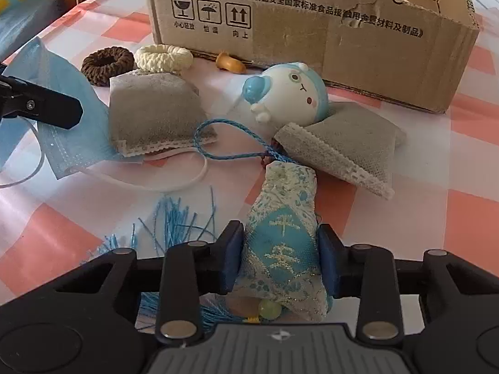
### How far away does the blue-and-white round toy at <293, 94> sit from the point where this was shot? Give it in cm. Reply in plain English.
Estimated at 19 cm.

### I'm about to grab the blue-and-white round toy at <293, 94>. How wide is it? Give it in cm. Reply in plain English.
Close to 5 cm.

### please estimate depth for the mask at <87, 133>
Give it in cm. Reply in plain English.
About 18 cm from the camera.

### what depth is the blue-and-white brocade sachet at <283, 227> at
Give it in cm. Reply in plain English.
About 12 cm.

